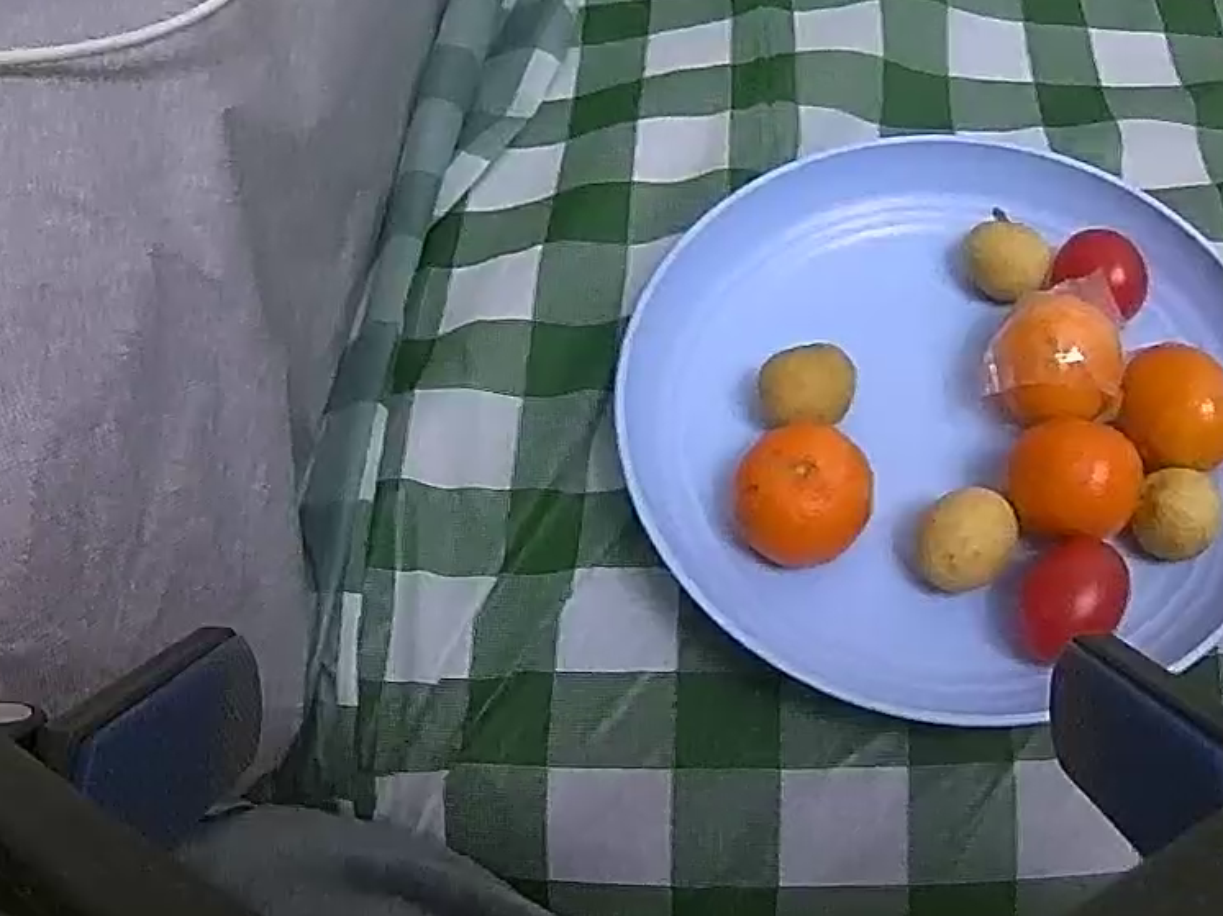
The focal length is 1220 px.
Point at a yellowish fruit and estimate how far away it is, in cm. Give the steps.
Position in the image: (964, 543)
Opposite edges: (935, 589), (996, 491)
Size in pixels = √((996 - 935)² + (589 - 491)²) = 115 px
Actual size ≈ 3.0 cm
Distance from the camera = focal length · actual size / size in pixels = 1220 · 3.0 / 115 = 31.8 cm
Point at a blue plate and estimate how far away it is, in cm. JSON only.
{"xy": [838, 248], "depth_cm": 38.7}
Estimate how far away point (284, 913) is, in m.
0.24
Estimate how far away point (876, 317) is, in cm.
37.3
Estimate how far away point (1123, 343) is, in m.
0.36
